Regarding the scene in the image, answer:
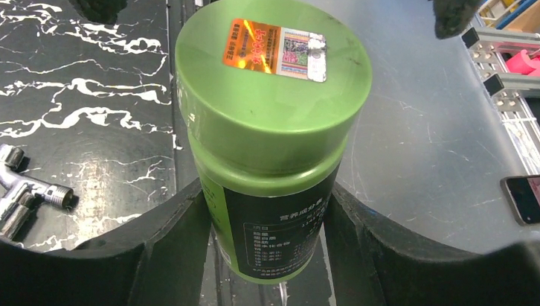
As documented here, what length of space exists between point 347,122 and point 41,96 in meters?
0.39

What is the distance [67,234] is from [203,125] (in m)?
0.30

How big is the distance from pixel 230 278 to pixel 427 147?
1.112 feet

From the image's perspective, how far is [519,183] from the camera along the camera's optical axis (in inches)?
19.11

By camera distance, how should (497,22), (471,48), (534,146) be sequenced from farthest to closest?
1. (497,22)
2. (471,48)
3. (534,146)

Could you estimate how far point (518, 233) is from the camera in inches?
18.01

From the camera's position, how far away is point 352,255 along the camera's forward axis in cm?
9.3

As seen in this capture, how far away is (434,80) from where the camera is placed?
1.778 ft

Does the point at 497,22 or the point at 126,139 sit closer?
the point at 126,139

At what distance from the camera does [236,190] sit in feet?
0.29

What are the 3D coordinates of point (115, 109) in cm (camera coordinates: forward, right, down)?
(36.7, -17.7, -5.0)

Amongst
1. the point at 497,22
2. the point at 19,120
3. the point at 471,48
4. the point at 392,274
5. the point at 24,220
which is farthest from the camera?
the point at 497,22

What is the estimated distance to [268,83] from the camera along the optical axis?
73 mm

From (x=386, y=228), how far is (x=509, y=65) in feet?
2.39

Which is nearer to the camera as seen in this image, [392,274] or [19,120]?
[392,274]

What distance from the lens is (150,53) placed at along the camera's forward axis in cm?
40.9

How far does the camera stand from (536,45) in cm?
64.1

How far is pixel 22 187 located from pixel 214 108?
31.1cm

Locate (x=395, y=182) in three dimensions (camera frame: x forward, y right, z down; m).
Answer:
(0.432, 0.169, 0.039)

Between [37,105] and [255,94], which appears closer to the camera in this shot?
[255,94]

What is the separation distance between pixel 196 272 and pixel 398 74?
1.633ft

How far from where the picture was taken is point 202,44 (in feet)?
0.26

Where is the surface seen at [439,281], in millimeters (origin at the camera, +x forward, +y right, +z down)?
(49, 26, 20)
